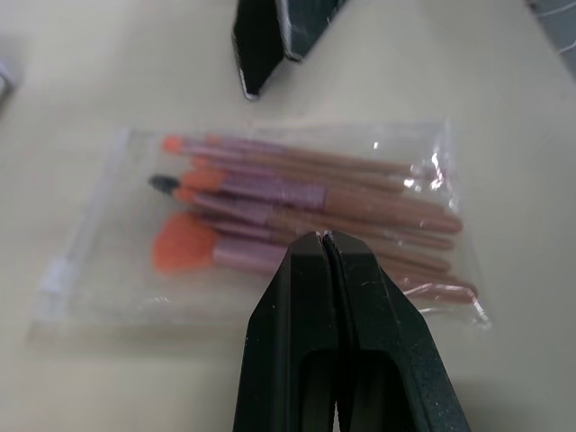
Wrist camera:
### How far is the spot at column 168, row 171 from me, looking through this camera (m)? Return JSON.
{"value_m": 0.154}

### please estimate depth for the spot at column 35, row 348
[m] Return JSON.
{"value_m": 0.121}

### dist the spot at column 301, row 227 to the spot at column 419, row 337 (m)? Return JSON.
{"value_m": 0.075}

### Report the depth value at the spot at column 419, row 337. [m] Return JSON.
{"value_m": 0.060}

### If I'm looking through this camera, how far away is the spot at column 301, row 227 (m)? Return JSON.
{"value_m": 0.132}

